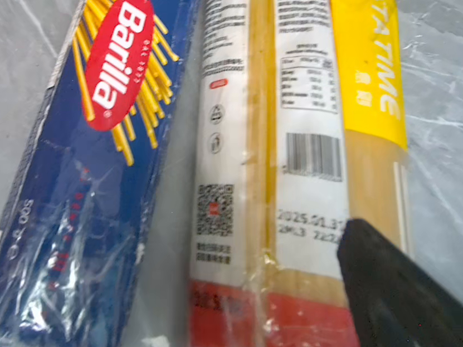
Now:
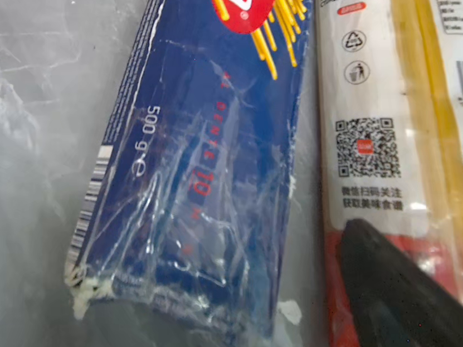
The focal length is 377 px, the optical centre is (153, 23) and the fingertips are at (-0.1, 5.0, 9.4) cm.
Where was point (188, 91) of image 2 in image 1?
[54, 186]
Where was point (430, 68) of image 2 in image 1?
[269, 138]
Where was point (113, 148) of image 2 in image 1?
[2, 234]
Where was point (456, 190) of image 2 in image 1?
[266, 248]
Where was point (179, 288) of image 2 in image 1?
[36, 344]
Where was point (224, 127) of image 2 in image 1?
[80, 213]
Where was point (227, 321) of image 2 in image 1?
out of view
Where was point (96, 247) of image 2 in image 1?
out of view
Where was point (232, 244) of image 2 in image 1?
[78, 308]
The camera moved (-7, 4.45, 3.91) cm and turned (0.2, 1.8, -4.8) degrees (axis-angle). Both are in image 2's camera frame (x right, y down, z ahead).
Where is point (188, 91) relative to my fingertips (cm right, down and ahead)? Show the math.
In image 1: (54, 186)
Lens distortion: small
Corrected for the turn = (54, 186) rotated by (-0.2, -1.8, 4.8) degrees = (28, 180)
Parallax in x = 28 - 188 = -160 px
Pixels from centre = 28 - 153 = -125 px
Depth = (focal length × move right - pixels from centre × move ahead) / parallax = (377 × (-7) - (-125) × 3.91) / (-160) = (-2639 - (-488.75)) / (-160) = -2150.25 / (-160) = 13.4 cm
Right of the camera = (x - centre x) × depth / focal length = (188 - 153) × 13.4 / 377 = 1.2 cm
Down from the camera = (y - centre y) × depth / focal length = (91 - 23) × 13.4 / 377 = 2.4 cm
From the fingertips = (right, down, depth) - fingertips = (1.2, 2.4, 13.4) - (-0.1, 5.0, 9.4) = (1.3, -2.6, 4.0) cm
Between the fingers? no
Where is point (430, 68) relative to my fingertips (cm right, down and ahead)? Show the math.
In image 1: (269, 138)
Lens distortion: small
Corrected for the turn = (269, 138) rotated by (-0.2, -1.8, 4.8) degrees = (246, 147)
Parallax in x = 246 - 430 = -184 px
Pixels from centre = 246 - 153 = 93 px
Depth = (focal length × move right - pixels from centre × move ahead) / parallax = (377 × (-7) - 93 × 3.91) / (-184) = (-2639 - 363.63) / (-184) = -3002.63 / (-184) = 16.3 cm
Right of the camera ≈ 12.1 cm
Down from the camera ≈ 1.8 cm
From the fingertips = (right, down, depth) - fingertips = (12.1, 1.8, 16.3) - (-0.1, 5.0, 9.4) = (12.2, -3.2, 6.9) cm
Between the fingers? no
